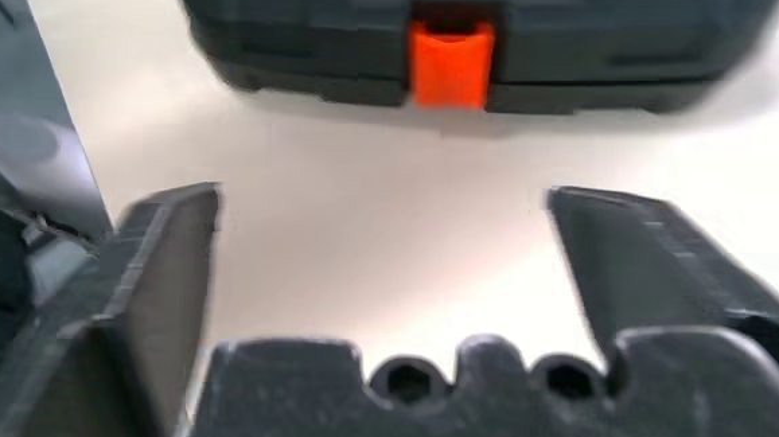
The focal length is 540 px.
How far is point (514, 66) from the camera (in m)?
0.20
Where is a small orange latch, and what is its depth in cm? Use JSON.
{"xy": [452, 63], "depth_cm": 20.0}
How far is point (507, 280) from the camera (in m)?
0.19
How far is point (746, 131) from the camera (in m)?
0.20
